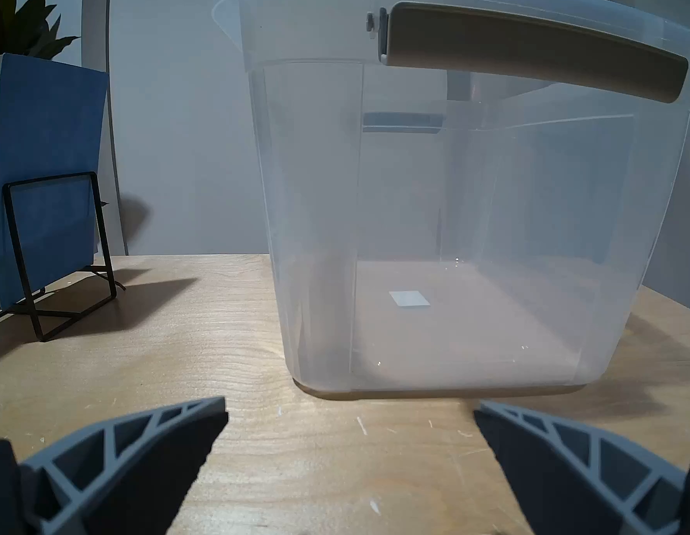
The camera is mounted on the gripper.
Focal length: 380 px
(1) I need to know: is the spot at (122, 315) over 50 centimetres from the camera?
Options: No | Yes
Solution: No
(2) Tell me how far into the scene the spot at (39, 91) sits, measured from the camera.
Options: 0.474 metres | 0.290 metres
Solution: 0.290 metres
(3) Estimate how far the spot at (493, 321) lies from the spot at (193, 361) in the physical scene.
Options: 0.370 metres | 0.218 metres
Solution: 0.218 metres
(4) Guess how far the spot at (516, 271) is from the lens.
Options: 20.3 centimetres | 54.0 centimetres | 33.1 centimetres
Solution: 20.3 centimetres
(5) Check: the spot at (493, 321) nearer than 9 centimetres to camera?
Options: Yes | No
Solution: No
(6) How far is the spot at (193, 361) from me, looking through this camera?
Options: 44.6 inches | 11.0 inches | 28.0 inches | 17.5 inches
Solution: 11.0 inches
